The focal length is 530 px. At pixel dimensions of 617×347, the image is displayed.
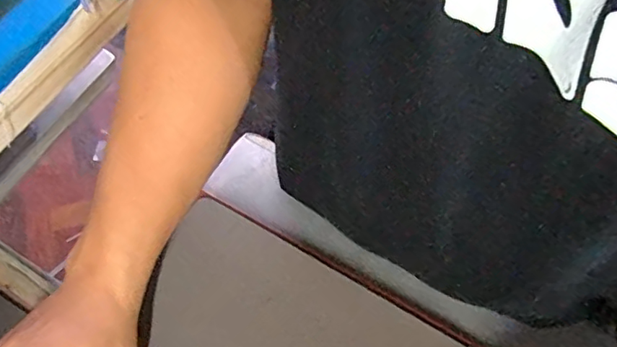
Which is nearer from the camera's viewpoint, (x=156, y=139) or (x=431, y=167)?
(x=431, y=167)

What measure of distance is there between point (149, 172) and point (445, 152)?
0.557 ft

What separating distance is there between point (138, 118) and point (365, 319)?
0.710ft

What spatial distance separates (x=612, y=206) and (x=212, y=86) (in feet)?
0.710

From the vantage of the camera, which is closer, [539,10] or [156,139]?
[539,10]

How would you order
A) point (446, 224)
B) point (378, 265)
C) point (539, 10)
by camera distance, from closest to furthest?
1. point (539, 10)
2. point (446, 224)
3. point (378, 265)

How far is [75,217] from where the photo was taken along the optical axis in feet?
4.497

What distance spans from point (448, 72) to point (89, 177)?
1368mm

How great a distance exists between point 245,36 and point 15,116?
0.162 meters

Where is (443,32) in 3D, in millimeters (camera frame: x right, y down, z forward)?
(50, -53, 222)

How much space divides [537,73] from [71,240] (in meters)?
1.326

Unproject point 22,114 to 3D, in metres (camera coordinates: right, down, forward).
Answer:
(-0.194, -0.040, 0.342)

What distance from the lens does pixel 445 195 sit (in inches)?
11.59

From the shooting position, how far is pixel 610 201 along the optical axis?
8.73 inches

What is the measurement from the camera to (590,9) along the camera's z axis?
0.621 feet

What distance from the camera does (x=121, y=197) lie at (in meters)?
0.313

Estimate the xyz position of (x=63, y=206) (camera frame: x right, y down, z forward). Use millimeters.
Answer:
(-666, 89, 1362)

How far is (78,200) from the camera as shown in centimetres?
139.6

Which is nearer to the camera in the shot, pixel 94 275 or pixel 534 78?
pixel 534 78

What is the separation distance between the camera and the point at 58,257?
1304 millimetres

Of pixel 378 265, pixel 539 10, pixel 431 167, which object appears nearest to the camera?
pixel 539 10

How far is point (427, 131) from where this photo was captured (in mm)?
268

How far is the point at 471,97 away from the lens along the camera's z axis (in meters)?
0.235
